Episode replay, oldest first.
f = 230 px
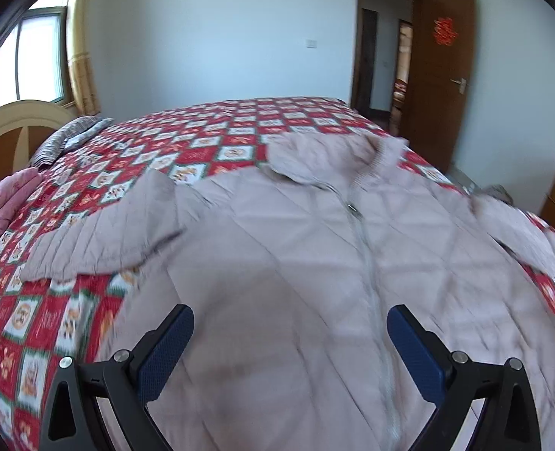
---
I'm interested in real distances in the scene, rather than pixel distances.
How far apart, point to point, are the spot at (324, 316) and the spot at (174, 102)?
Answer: 235 centimetres
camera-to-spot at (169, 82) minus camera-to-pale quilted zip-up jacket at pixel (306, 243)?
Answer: 147 centimetres
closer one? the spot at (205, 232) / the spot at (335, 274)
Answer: the spot at (335, 274)
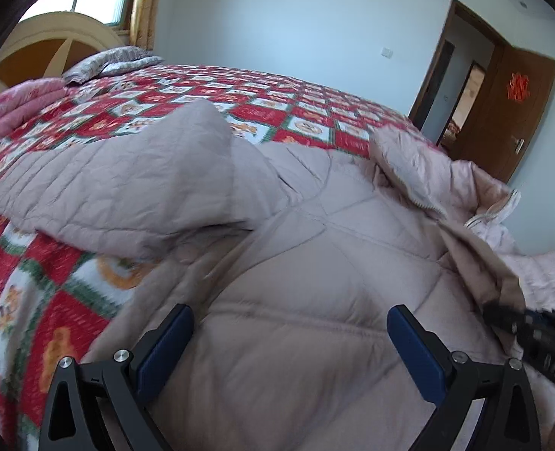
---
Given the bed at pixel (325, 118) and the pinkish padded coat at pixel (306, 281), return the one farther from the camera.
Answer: the bed
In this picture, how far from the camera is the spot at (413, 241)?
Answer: 18 centimetres
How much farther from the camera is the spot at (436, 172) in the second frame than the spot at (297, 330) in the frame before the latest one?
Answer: 12 centimetres
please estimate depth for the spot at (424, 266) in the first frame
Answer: 22 centimetres
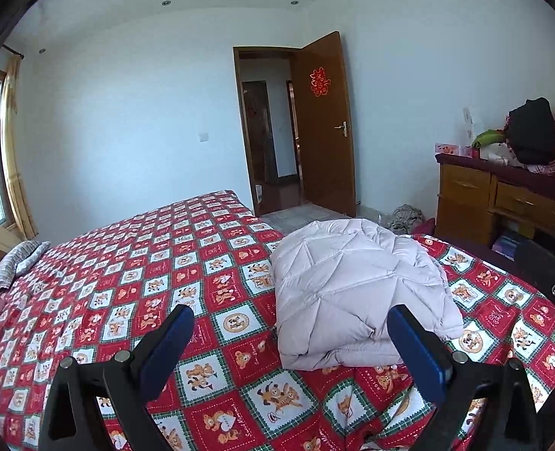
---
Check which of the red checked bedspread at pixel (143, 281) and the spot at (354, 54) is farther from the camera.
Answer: the spot at (354, 54)
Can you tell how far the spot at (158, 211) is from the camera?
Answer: 128 centimetres
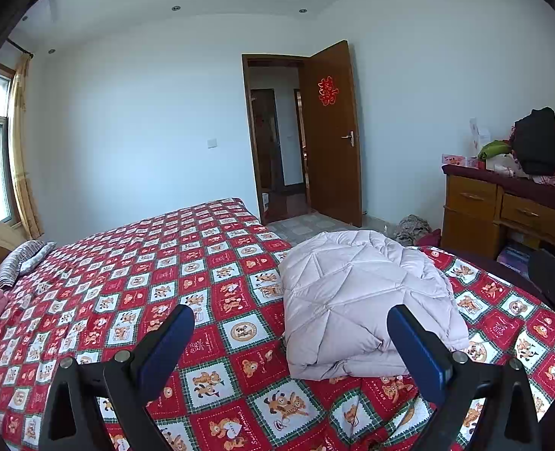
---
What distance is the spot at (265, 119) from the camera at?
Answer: 299 centimetres
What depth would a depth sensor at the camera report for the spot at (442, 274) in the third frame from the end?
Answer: 16 centimetres
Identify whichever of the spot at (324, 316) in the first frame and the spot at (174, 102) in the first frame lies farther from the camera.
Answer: the spot at (174, 102) in the first frame
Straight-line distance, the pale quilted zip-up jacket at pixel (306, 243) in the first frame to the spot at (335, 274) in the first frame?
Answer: 6 centimetres
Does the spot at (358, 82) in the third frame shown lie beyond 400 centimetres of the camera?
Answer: nope
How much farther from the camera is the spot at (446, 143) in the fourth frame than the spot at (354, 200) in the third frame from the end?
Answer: 128 centimetres
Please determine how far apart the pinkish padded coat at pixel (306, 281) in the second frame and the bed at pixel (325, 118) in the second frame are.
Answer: 45 centimetres
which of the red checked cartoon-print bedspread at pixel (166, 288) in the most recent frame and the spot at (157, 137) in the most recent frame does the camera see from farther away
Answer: the spot at (157, 137) in the most recent frame
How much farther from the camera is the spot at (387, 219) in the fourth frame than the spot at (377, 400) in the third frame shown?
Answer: 215 centimetres
